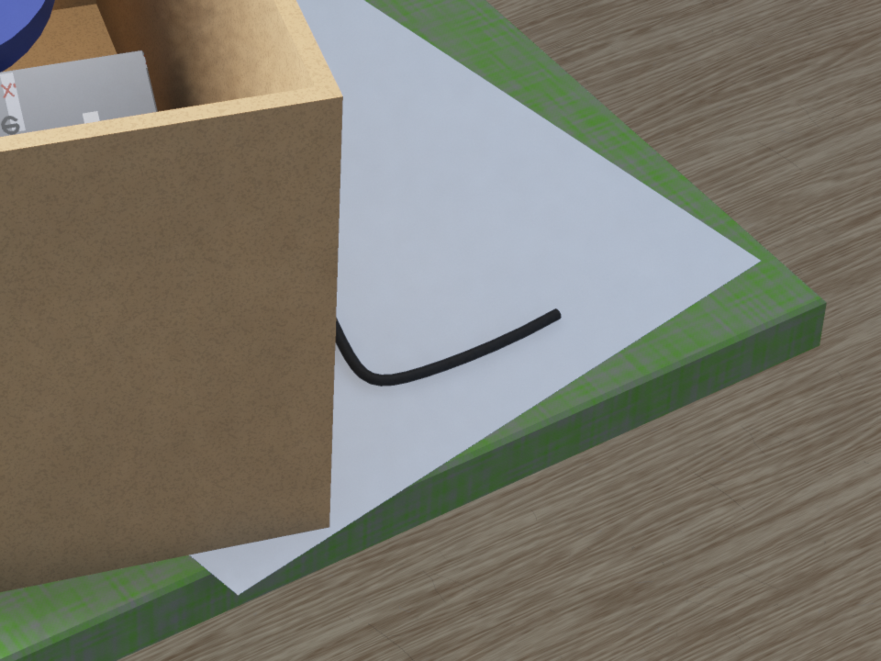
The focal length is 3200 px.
Q: Depth of the surface at x=717, y=326 from the viewer?
A: 1.4 m.
Q: How far apart, point to point, are the surface at x=89, y=488 and the surface at x=555, y=94?
A: 0.4 m.
Q: How far away from the viewer does the surface at x=555, y=94 sit?
A: 1.5 m.
Q: How far away does the surface at x=122, y=163 sit from the point where this was shot?
A: 1.1 m.
